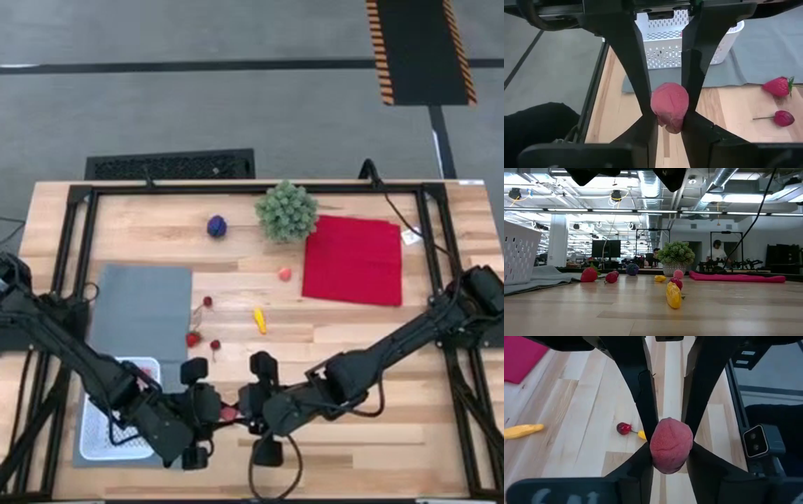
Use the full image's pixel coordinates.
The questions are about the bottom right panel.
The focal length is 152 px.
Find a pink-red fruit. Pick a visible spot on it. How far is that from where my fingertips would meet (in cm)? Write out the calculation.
Where the fingertips would meet: at (669, 447), depth: about 11.0 cm
Pink-red fruit: at (672, 453), depth: about 8.6 cm
Ahead = object depth - fingertip depth = 8.6 - 11.0 = -2.4 cm
Right of the fingertips: about 0.0 cm
Down from the fingertips: about -0.1 cm
Straight-line distance = sqrt(ahead^2 + right^2 + down^2) = sqrt((-2.4)^2 + 0.0^2 + (-0.1)^2) = 2.4 cm
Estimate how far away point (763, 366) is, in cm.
166.3
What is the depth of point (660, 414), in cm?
28.7
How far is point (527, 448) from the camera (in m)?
0.24
